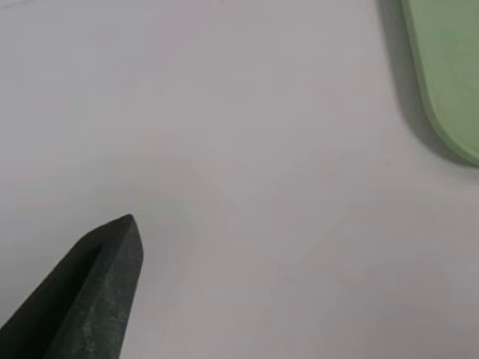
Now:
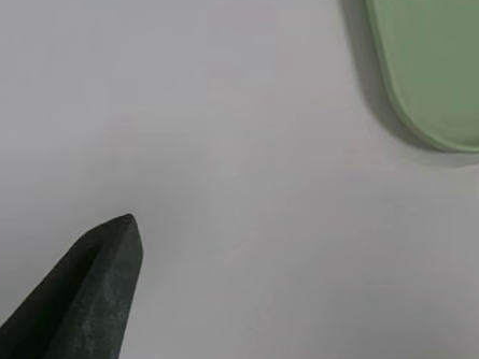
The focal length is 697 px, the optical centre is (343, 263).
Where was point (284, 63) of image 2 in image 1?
[324, 76]
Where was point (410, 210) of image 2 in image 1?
[441, 220]
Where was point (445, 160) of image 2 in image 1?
[476, 174]
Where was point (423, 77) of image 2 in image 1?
[456, 94]
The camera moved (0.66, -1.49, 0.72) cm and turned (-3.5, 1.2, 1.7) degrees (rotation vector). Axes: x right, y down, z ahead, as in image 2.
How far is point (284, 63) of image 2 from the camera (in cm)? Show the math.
Same point in image 1: (324, 76)
Lens distortion: small
Without the rotation = (324, 76) rotated by (3.5, -1.2, -1.7) degrees = (303, 30)
Disparity in y = 30 - 63 = -33 px
Pixels from centre = 30 - 263 = -233 px
Depth = (focal length * move down - pixels from centre * move ahead) / disparity = (697 * (-1.49) - (-233) * 0.72) / (-33) = (-1038.53 - (-167.76)) / (-33) = -870.77 / (-33) = 26.4 cm
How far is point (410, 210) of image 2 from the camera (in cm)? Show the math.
Same point in image 1: (441, 220)
Lens distortion: small
Without the rotation = (441, 220) rotated by (3.5, -1.2, -1.7) degrees = (425, 175)
Disparity in y = 175 - 210 = -35 px
Pixels from centre = 175 - 263 = -88 px
Depth = (focal length * move down - pixels from centre * move ahead) / disparity = (697 * (-1.49) - (-88) * 0.72) / (-35) = (-1038.53 - (-63.36)) / (-35) = -975.17 / (-35) = 27.9 cm
